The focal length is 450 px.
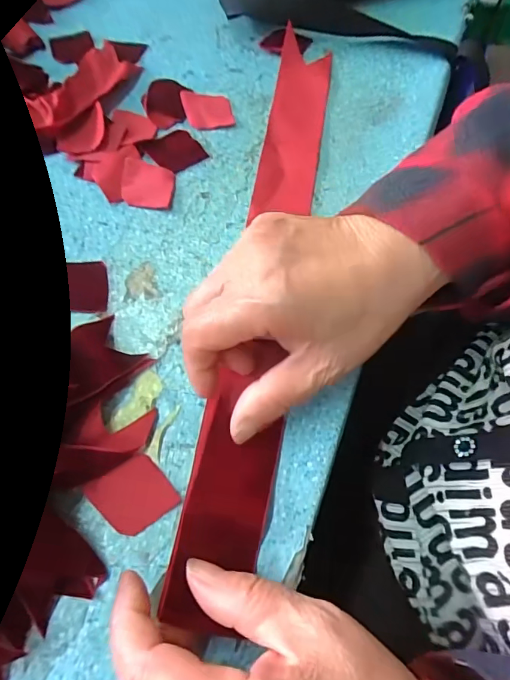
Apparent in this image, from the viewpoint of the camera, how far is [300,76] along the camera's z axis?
0.336 metres

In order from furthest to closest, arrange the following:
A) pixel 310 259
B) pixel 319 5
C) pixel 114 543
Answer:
pixel 319 5, pixel 114 543, pixel 310 259

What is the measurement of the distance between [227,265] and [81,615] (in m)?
0.177

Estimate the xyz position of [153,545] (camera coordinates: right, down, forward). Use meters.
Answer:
(-0.050, 0.101, 0.220)

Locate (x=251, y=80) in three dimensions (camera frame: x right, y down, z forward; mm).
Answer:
(-3, -198, 342)

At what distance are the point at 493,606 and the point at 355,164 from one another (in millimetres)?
276

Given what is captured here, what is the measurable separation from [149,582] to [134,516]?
31 millimetres

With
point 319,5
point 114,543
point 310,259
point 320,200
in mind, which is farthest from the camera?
point 319,5

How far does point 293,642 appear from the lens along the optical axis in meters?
0.167

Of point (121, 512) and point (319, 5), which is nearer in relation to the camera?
point (121, 512)

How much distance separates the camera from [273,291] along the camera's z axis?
19.0 centimetres

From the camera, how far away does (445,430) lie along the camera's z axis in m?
0.275

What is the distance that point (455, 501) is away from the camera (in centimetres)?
24.6

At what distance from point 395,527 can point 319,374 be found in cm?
14.6

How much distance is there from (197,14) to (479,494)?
1.376 ft

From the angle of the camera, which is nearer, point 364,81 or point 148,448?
point 148,448

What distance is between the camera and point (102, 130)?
308 millimetres

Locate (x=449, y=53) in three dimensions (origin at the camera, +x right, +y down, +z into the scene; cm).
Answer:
(15.7, -23.1, 36.1)

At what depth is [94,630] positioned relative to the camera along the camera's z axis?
0.205 metres

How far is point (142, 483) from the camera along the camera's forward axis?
0.236m

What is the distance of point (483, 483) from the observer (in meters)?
0.239

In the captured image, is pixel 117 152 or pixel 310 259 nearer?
pixel 310 259
